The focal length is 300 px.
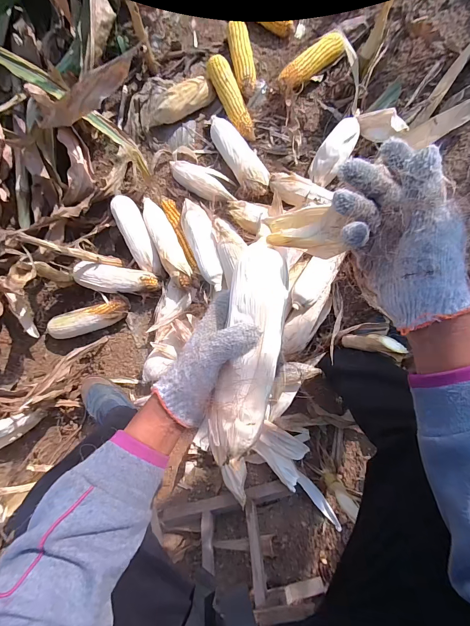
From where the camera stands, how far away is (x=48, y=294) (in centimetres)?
80.0

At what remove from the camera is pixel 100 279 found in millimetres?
718

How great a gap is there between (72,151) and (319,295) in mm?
667

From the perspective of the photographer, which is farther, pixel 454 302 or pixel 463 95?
pixel 463 95

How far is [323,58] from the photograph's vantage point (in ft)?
2.53

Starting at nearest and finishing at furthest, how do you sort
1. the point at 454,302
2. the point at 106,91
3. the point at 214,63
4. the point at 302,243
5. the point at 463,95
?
the point at 454,302 < the point at 302,243 < the point at 106,91 < the point at 463,95 < the point at 214,63

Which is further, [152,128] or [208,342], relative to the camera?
[152,128]

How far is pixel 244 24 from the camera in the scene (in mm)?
790

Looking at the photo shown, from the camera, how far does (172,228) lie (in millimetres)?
741

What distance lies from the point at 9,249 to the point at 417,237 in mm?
803

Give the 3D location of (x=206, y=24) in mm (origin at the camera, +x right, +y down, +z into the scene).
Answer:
(-80, -798, 841)

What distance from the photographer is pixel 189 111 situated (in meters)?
0.79

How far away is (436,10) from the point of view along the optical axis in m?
0.74

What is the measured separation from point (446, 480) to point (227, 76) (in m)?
0.91

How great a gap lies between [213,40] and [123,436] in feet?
3.40

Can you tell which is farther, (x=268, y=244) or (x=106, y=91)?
(x=106, y=91)

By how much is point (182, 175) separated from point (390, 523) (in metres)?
0.76

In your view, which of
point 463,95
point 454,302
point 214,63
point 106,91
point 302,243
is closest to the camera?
point 454,302

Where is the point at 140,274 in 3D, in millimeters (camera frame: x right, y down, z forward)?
(-219, -89, 705)

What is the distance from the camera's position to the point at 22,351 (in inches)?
30.26

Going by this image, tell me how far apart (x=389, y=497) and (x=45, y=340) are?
0.82 meters

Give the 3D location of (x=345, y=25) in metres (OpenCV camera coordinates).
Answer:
(0.297, -0.772, 0.816)

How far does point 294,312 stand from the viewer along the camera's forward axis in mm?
684
